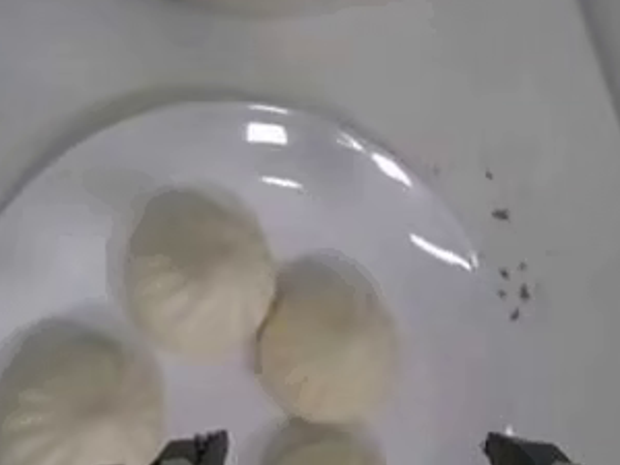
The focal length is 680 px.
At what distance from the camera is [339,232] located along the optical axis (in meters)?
0.405

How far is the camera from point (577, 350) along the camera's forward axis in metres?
0.466

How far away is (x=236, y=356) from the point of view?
365 mm

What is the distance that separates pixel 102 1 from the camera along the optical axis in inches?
15.69

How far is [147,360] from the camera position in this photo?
340mm

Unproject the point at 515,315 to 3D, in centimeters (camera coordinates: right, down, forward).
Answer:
(14.0, 5.6, 45.3)

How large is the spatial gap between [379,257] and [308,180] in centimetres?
6.3

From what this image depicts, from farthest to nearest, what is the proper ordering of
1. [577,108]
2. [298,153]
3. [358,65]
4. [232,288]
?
1. [577,108]
2. [358,65]
3. [298,153]
4. [232,288]

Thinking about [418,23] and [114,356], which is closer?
[114,356]

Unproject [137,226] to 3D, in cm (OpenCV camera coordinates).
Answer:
(-8.9, -0.3, 35.5)

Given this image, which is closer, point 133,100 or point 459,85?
point 133,100

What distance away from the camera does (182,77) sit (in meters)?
0.405

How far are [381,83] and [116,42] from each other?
17.1cm

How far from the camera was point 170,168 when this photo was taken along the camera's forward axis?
36.5 cm

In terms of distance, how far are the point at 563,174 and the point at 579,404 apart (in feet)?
0.553

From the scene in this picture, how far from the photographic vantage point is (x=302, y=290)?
0.388m

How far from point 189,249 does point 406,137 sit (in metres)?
0.178

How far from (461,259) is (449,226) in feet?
0.074

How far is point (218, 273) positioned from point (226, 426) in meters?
0.081

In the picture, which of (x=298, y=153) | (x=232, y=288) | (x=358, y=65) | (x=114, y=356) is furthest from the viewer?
(x=358, y=65)

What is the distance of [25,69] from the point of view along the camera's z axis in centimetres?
37.0

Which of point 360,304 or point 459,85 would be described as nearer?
point 360,304

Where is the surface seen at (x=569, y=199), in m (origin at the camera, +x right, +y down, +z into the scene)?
(0.192, -0.024, 0.499)
